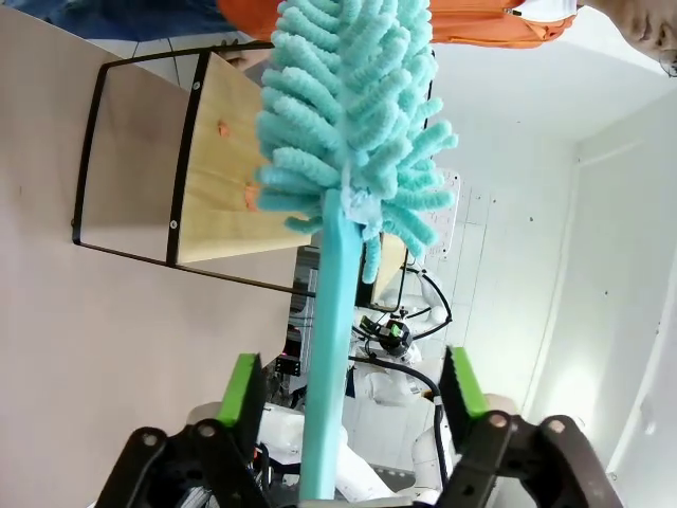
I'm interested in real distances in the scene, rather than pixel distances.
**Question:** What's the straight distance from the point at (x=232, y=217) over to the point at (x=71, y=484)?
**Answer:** Around 16.8 inches

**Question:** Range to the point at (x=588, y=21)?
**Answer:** Around 52.3 inches

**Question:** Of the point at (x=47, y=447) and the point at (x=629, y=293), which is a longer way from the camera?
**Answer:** The point at (x=629, y=293)

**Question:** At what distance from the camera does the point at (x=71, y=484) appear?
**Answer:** Around 14.1 inches

